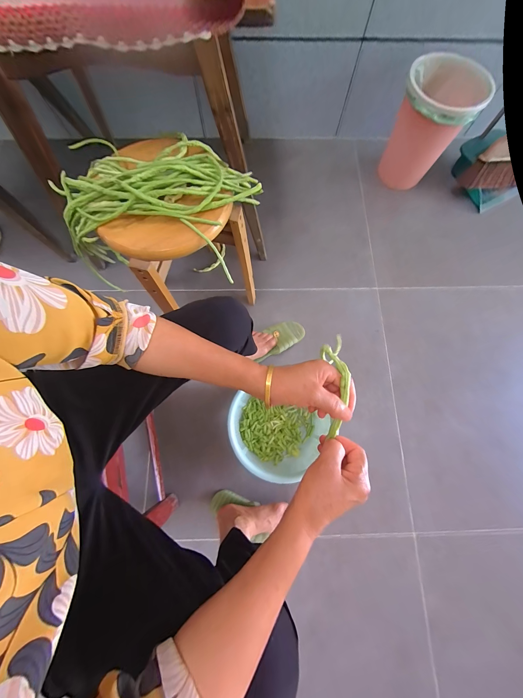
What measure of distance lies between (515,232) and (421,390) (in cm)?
83.3

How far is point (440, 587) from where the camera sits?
2.371 ft

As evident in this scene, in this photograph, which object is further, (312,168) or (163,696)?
(312,168)

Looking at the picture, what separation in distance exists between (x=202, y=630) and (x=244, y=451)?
1.514ft

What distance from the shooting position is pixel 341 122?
1128 millimetres

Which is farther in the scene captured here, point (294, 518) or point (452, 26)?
point (452, 26)

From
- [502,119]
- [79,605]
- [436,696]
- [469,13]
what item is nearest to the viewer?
[79,605]

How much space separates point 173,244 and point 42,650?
0.495 meters

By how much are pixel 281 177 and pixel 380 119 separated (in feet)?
1.858

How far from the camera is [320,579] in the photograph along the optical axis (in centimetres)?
70.3

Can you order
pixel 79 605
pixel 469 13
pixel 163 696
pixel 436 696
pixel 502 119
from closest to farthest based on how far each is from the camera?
pixel 163 696
pixel 79 605
pixel 436 696
pixel 469 13
pixel 502 119

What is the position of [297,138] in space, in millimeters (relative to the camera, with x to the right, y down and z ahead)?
(173, -1027, 1174)

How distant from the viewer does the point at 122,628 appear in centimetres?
31.2

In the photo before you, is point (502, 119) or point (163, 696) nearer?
point (163, 696)

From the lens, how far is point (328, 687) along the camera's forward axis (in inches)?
26.92

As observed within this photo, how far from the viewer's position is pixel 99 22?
328mm

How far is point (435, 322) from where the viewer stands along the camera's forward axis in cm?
89.3

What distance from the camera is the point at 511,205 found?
1.018m

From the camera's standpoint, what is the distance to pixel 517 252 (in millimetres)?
1014

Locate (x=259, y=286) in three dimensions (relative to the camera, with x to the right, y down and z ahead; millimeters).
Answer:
(-6, -246, 943)

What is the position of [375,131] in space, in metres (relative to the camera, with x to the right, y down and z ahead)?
(0.558, -1.059, 1.174)

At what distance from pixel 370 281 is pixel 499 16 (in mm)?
936

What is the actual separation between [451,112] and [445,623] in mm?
1561
